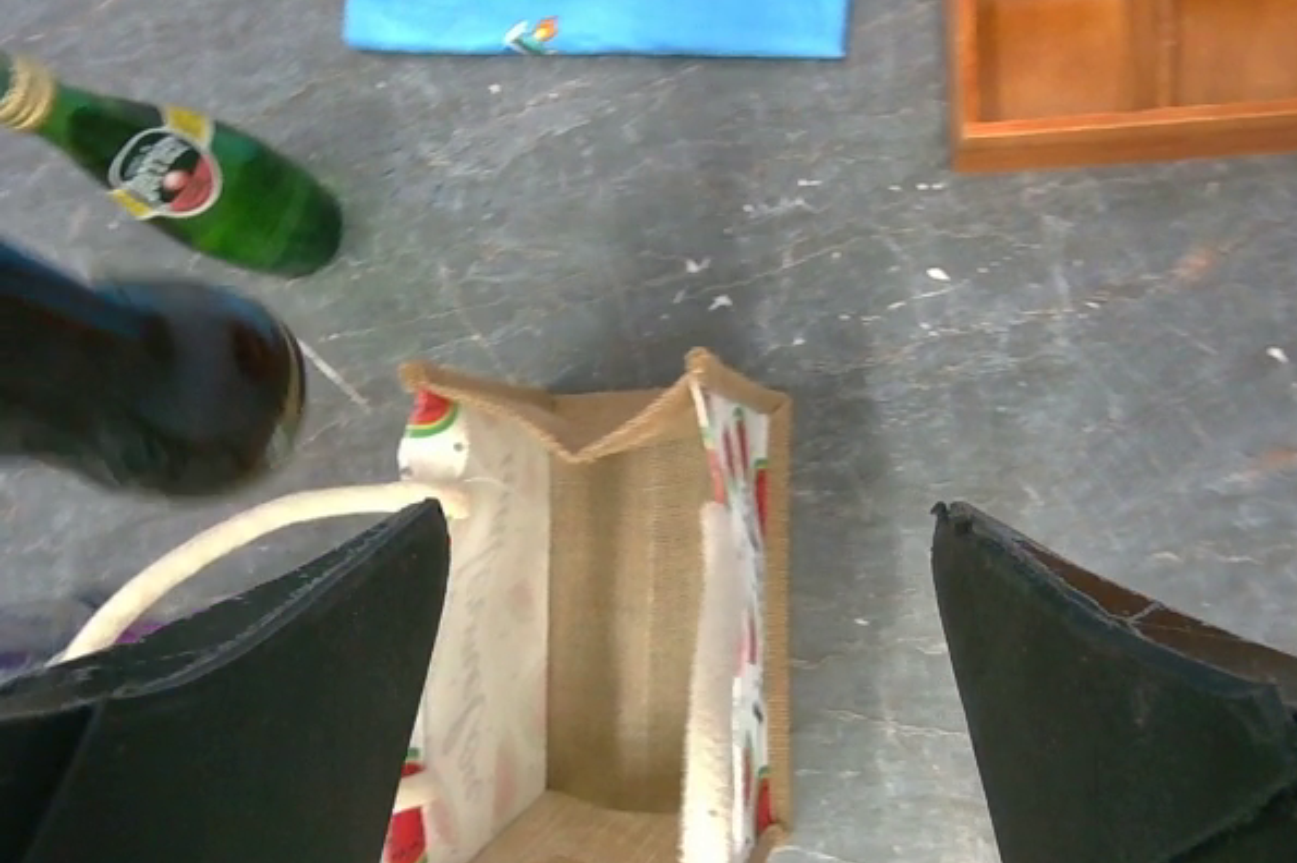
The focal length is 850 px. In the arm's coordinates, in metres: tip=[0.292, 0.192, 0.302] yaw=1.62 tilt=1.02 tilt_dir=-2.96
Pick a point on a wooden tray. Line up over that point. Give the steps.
Wooden tray: at (1213, 31)
Going straight down, the gripper lands at: (812, 535)
Error right in the picture ≈ 0.199 m
Error up in the picture ≈ 0.241 m
Picture right, in the arm's axes = (cos(yaw), sin(yaw)) = (cos(1.62), sin(1.62)) = (-0.049, 0.999)
Picture up, in the arm's axes = (-sin(yaw), cos(yaw)) = (-0.999, -0.049)
Move = error right × picture right + error up × picture up = 0.199 × (-0.049, 0.999) + 0.241 × (-0.999, -0.049) = (-0.251, 0.187) m
New position = tip + move = (0.292, 0.192) + (-0.251, 0.187) = (0.041, 0.379) m
Distance to move = √((-0.251)² + 0.187²) = 0.313 m
Lined up to begin with (within 0.02 m)? 0.313 ≥ 0.02, so no
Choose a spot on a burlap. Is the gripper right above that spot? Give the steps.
Burlap: at (594, 848)
Going straight down, the gripper lands at: (812, 535)
Error right in the picture ≈ -0.079 m
Error up in the picture ≈ -0.122 m
Picture right, in the arm's axes = (cos(yaw), sin(yaw)) = (cos(1.62), sin(1.62)) = (-0.049, 0.999)
Picture up, in the arm's axes = (-sin(yaw), cos(yaw)) = (-0.999, -0.049)
Move = error right × picture right + error up × picture up = -0.079 × (-0.049, 0.999) + (-0.122) × (-0.999, -0.049) = (0.126, -0.073) m
New position = tip + move = (0.292, 0.192) + (0.126, -0.073) = (0.418, 0.119) m
Distance to move = √(0.126² + (-0.073)²) = 0.146 m
Lined up (within 0.02 m)? 0.146 ≥ 0.02, so no
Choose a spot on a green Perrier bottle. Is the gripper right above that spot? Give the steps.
Green Perrier bottle: at (182, 171)
Going straight down, the gripper lands at: (812, 535)
Error right in the picture ≈ -0.273 m
Error up in the picture ≈ 0.167 m
Picture right, in the arm's axes = (cos(yaw), sin(yaw)) = (cos(1.62), sin(1.62)) = (-0.049, 0.999)
Picture up, in the arm's axes = (-sin(yaw), cos(yaw)) = (-0.999, -0.049)
Move = error right × picture right + error up × picture up = -0.273 × (-0.049, 0.999) + 0.167 × (-0.999, -0.049) = (-0.153, -0.281) m
New position = tip + move = (0.292, 0.192) + (-0.153, -0.281) = (0.139, -0.089) m
Distance to move = √((-0.153)² + (-0.281)²) = 0.320 m
Lined up (within 0.02 m)? 0.320 ≥ 0.02, so no
